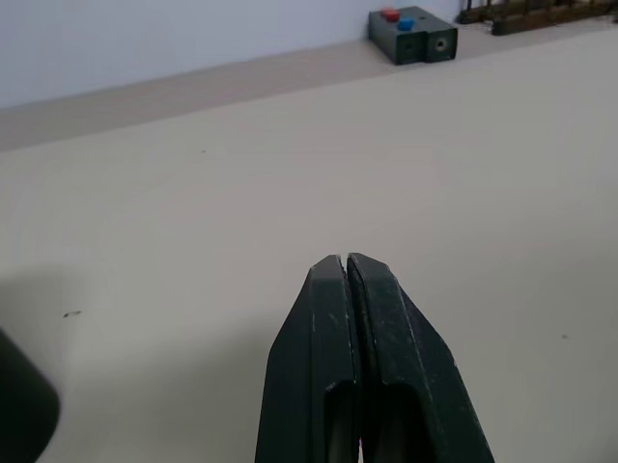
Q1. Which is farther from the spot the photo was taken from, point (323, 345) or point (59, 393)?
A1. point (59, 393)

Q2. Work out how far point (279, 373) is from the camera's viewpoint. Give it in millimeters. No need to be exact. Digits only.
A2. 61

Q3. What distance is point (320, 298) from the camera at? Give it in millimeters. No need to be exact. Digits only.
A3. 73

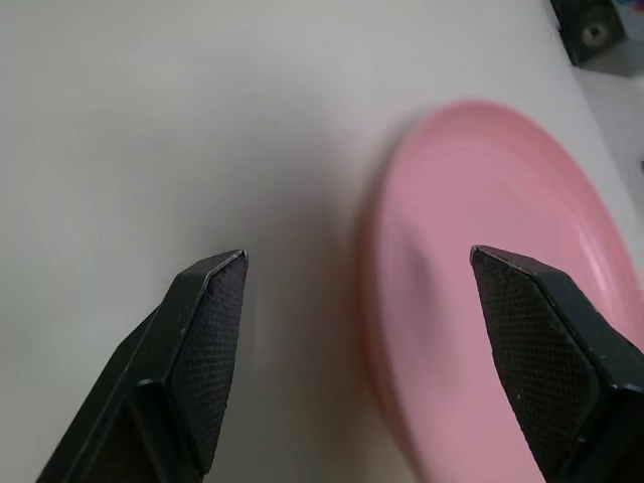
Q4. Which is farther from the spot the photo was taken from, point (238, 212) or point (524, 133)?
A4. point (524, 133)

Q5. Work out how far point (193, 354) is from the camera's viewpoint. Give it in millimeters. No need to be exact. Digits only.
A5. 66

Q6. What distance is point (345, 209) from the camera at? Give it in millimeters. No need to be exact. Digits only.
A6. 138

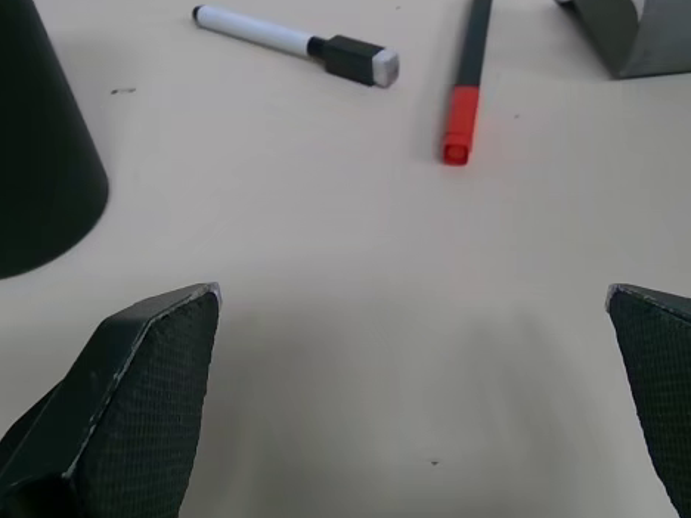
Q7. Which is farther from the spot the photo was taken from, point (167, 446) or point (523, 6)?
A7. point (523, 6)

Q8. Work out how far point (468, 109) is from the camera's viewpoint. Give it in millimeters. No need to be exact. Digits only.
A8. 191

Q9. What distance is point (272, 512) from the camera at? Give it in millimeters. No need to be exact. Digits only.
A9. 110

